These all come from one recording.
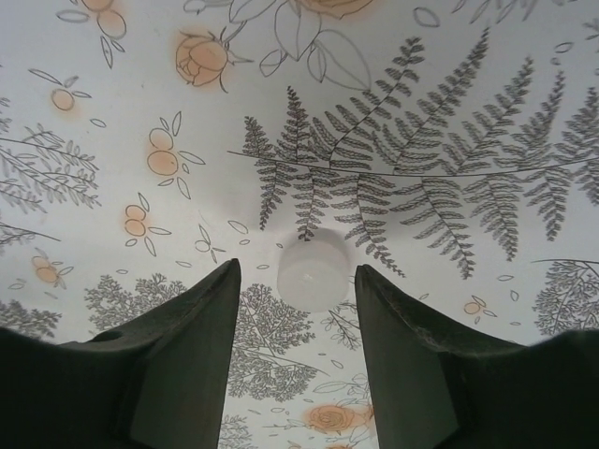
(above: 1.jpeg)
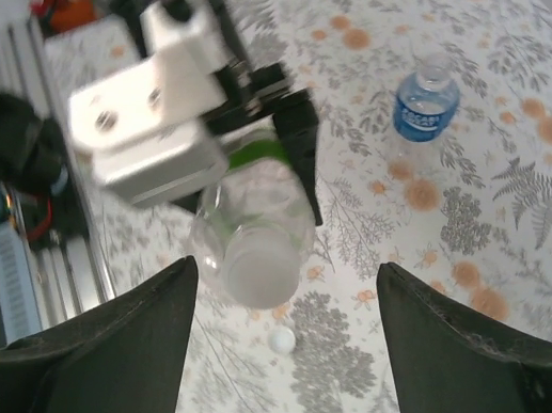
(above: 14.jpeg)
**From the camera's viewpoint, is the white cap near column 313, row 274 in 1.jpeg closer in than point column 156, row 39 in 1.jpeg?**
no

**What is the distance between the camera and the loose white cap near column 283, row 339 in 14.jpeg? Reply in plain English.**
Judging by eye, the loose white cap near column 283, row 339 in 14.jpeg is 45.0 cm from the camera.

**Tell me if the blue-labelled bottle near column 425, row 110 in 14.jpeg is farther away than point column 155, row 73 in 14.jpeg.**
yes

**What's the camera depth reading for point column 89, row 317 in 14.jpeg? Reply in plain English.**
Point column 89, row 317 in 14.jpeg has a depth from the camera of 9.3 cm.

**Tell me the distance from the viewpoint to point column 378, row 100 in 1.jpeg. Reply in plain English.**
The distance from the camera to point column 378, row 100 in 1.jpeg is 13.2 cm.

